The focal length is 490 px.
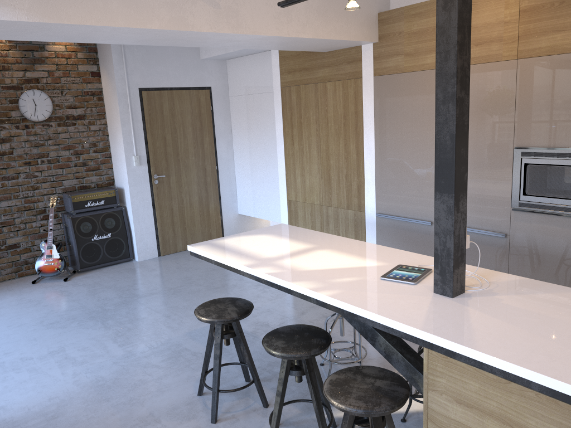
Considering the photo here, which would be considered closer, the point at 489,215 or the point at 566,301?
the point at 566,301

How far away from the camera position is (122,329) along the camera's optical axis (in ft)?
14.0

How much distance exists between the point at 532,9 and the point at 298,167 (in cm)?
255

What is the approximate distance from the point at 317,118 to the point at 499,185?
6.18ft

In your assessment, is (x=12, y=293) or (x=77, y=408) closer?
(x=77, y=408)

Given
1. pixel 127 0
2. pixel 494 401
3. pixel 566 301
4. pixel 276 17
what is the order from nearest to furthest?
pixel 494 401, pixel 566 301, pixel 127 0, pixel 276 17

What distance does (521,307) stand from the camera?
2.03 metres

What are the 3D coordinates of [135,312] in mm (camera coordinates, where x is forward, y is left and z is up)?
(4604, 1399, -851)

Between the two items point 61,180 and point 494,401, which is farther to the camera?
point 61,180

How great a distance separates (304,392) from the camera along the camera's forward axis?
3.15m

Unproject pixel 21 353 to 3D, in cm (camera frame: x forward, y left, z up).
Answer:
(391, 209, -105)

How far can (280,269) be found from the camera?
8.90 ft

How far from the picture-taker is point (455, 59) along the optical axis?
1.96m

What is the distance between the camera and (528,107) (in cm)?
315

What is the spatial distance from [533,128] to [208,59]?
4502mm

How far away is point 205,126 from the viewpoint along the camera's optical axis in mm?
6589

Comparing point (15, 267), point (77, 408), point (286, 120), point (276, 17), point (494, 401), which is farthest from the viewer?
point (15, 267)

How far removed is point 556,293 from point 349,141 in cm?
255

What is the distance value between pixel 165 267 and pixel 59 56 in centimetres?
278

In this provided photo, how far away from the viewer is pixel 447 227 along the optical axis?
2.13 metres

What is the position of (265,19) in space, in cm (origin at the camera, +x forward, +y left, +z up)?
(327, 13, 134)

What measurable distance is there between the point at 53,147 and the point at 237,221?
257cm

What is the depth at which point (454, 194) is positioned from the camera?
208 cm
